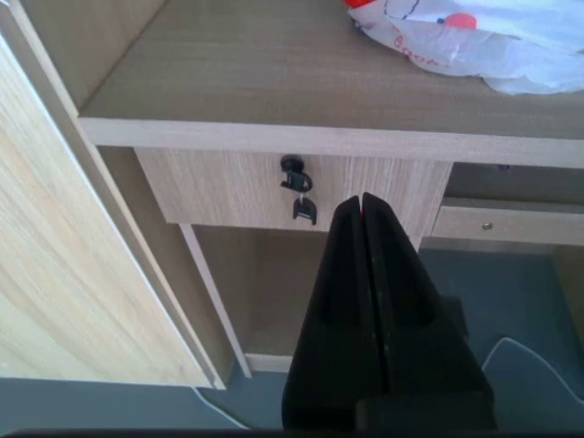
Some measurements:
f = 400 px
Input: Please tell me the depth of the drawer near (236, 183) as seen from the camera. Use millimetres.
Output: 397 millimetres
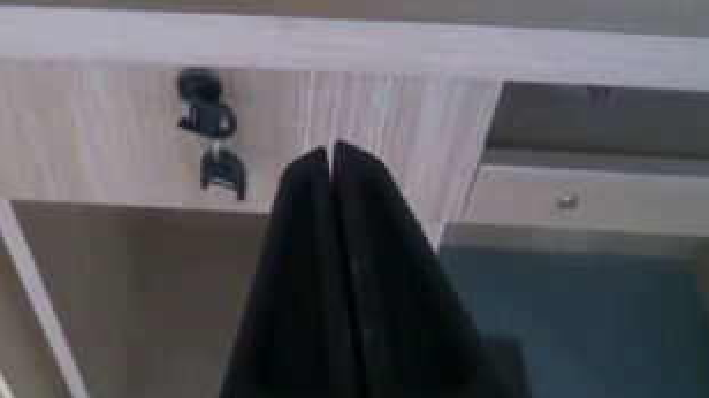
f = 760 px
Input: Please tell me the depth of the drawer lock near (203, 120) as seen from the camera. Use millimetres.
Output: 368 millimetres
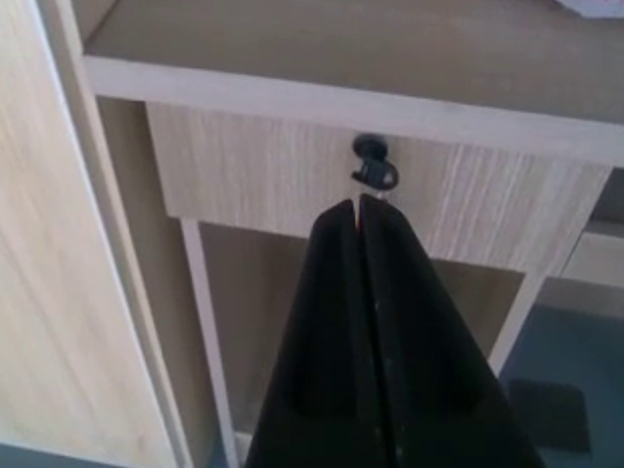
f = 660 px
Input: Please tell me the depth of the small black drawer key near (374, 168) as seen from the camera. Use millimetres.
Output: 409 millimetres
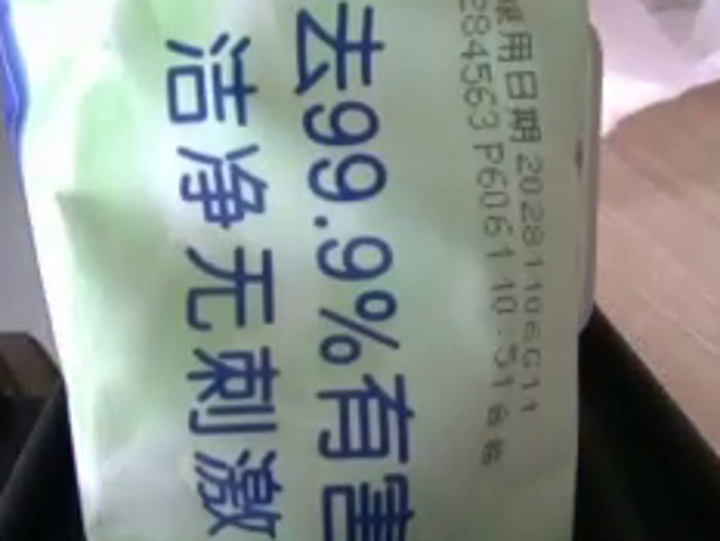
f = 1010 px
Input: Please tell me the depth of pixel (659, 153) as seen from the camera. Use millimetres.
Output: 548 millimetres
